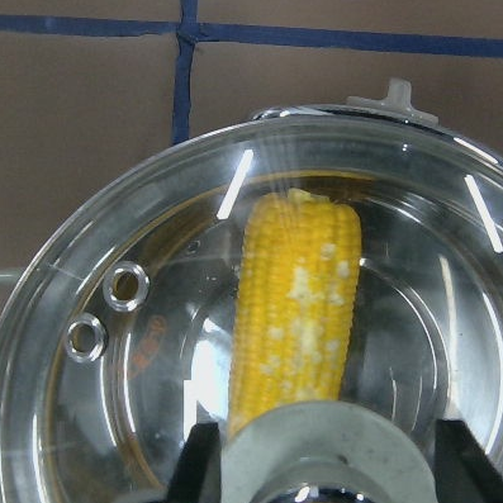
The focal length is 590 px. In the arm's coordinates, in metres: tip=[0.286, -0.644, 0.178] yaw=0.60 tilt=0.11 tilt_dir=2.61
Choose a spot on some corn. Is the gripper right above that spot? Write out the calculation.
Corn: at (303, 237)
Spot straight below the gripper: (325, 445)
Error right in the picture ≈ -0.006 m
Error up in the picture ≈ 0.056 m
Picture right, in the arm's axes = (cos(yaw), sin(yaw)) = (cos(0.60), sin(0.60)) = (0.825, 0.565)
Picture up, in the arm's axes = (-sin(yaw), cos(yaw)) = (-0.565, 0.825)
Move = error right × picture right + error up × picture up = -0.006 × (0.825, 0.565) + 0.056 × (-0.565, 0.825) = (-0.037, 0.043) m
Goal = tip + move = (0.286, -0.644) + (-0.037, 0.043) = (0.249, -0.601) m
Length of the move = √((-0.037)² + 0.043²) = 0.057 m
Lined up (within 0.02 m)? 0.057 ≥ 0.02, so no
